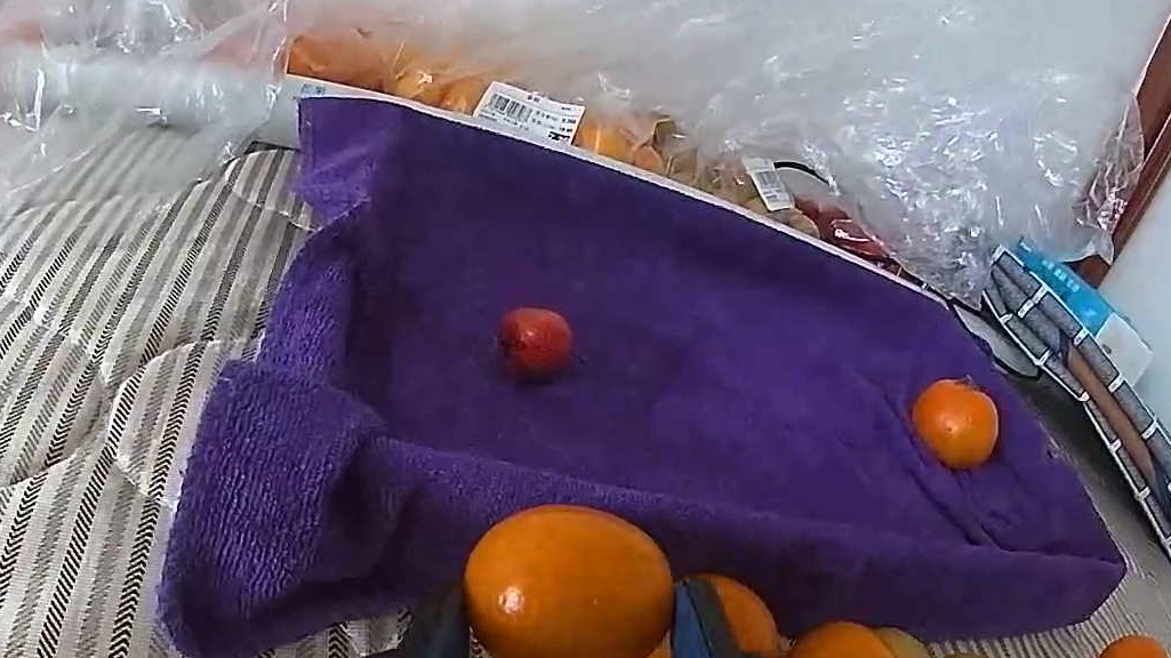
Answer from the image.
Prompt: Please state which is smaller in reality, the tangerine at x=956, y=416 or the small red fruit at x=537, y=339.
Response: the small red fruit

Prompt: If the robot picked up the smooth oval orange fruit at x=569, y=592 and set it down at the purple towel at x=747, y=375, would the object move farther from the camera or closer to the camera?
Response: farther

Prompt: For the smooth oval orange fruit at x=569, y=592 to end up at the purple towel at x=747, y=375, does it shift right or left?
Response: right

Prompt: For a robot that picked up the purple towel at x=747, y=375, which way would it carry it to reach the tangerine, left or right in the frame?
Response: right

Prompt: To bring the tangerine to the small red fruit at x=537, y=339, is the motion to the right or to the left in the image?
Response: left

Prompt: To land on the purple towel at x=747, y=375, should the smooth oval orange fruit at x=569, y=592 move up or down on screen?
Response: up

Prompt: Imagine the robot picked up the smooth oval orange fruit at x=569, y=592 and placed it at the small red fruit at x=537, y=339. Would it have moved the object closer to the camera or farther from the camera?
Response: farther

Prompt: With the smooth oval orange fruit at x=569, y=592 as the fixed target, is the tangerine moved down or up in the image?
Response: down

